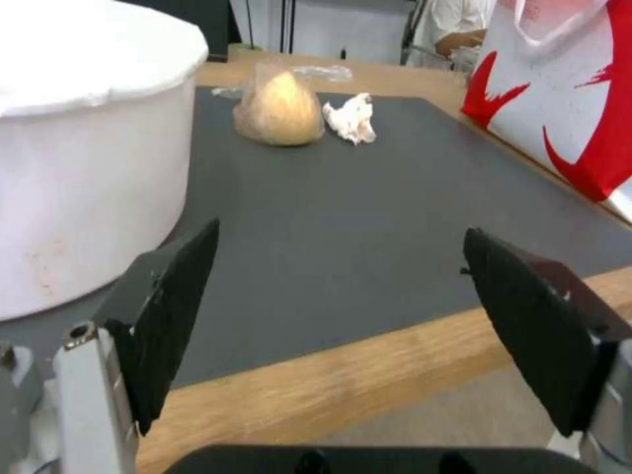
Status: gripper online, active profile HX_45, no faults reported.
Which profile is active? The active profile is HX_45.
What depth would a depth sensor at the camera report for the point at (328, 185)? ~30.9 cm
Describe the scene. A dark grey surface with light wooden edging holds a large white container on the left and a red and white bag on the right. Towards the back are a yellowish round item in a clear plastic bag and a crumpled white tissue. Two black gripper fingers reach in from the sides.
I'm trying to figure out if the point at (190, 50) or the point at (117, 54) is closer to the camera. Which? the point at (190, 50)
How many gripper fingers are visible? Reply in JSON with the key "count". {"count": 2}
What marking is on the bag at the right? A red, spiky-ended design on white
Work out how far the mat at (342, 218) is from the camera's viewpoint. ~27.3 cm
